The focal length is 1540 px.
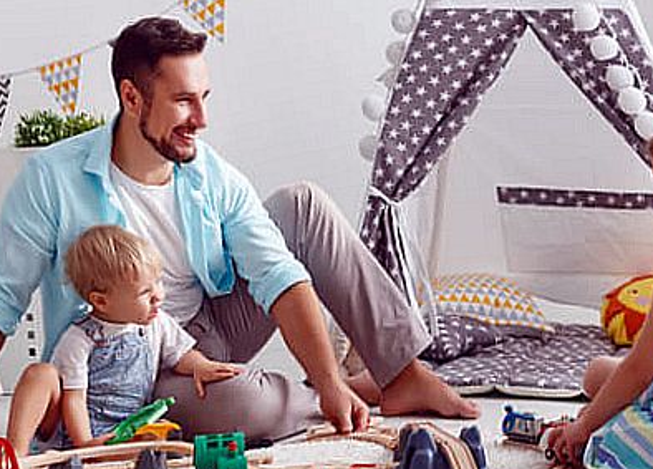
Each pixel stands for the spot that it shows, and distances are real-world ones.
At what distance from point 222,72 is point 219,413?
6.31 feet

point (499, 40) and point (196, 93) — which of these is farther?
point (499, 40)

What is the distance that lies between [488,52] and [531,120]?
342mm

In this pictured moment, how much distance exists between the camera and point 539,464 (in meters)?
2.28

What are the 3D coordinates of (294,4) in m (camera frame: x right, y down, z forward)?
(-0.09, -0.63, 4.18)

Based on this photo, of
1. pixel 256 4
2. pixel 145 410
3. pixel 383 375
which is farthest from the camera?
pixel 256 4

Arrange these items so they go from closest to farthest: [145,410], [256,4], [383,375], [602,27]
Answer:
[145,410] < [383,375] < [602,27] < [256,4]

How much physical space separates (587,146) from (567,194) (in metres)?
0.13

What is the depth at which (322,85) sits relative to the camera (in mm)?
4204

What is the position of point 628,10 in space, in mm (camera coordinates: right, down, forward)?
(673, -499, 3434)

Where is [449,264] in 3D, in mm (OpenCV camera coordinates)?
(307, 73, 3848)

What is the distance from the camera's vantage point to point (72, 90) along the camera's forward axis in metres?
3.76

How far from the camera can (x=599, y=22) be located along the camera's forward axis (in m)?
3.37

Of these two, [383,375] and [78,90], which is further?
[78,90]

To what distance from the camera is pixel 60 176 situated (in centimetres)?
232

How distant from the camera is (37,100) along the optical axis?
388cm

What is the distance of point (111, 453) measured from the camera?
2.14m

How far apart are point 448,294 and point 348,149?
28.7 inches

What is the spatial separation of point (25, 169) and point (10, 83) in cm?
158

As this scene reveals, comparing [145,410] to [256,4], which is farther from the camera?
[256,4]

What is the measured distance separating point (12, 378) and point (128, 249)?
4.12 feet

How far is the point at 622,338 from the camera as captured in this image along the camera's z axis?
343cm

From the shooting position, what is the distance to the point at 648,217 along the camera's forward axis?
3.62 m
